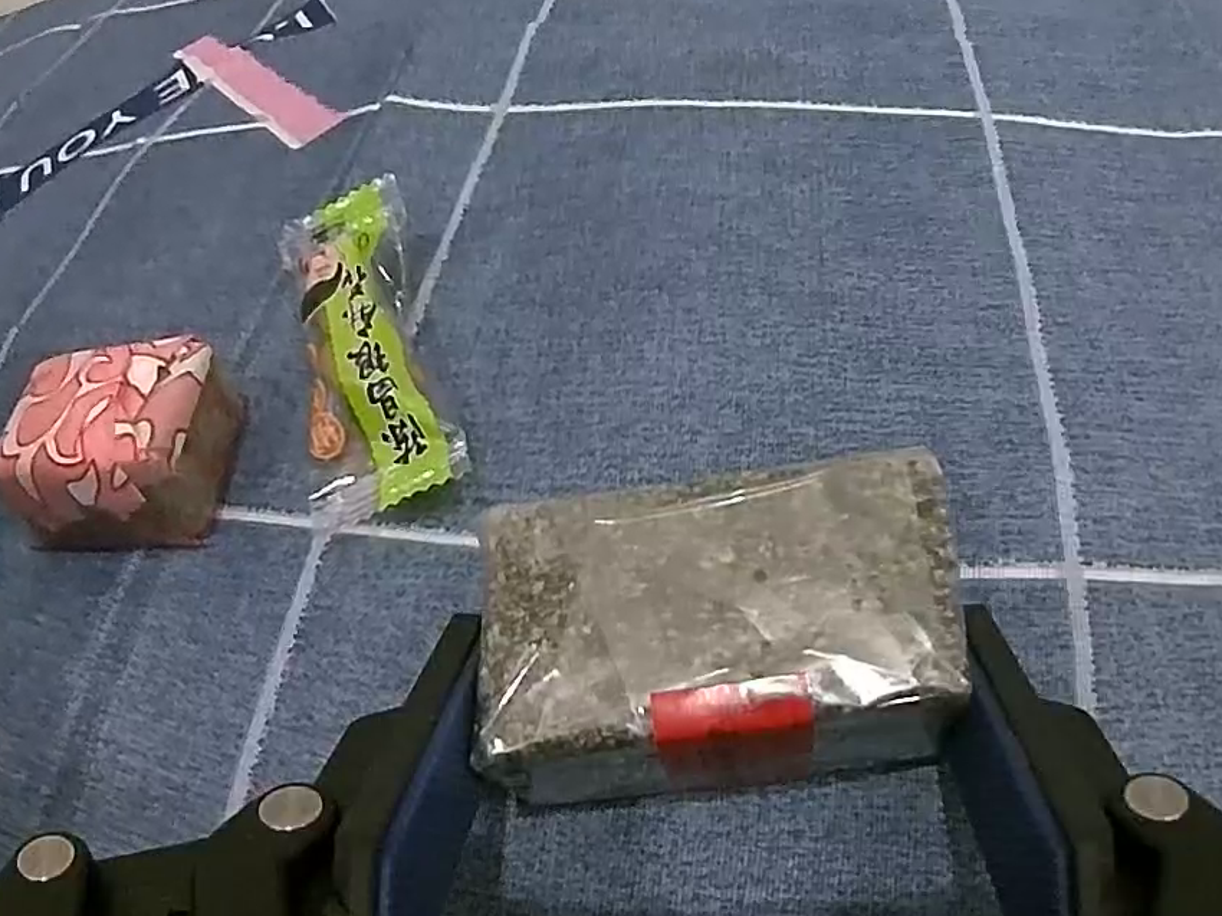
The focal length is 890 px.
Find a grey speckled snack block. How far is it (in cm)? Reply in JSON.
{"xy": [752, 624], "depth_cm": 9.9}
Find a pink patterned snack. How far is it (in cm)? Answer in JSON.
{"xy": [112, 449], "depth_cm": 12.7}
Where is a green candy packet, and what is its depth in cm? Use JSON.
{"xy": [400, 449], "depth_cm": 14.4}
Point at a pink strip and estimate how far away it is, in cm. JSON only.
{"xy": [281, 105], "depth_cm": 23.5}
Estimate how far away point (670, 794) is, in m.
0.11
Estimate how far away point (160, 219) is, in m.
0.21
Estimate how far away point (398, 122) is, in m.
0.22
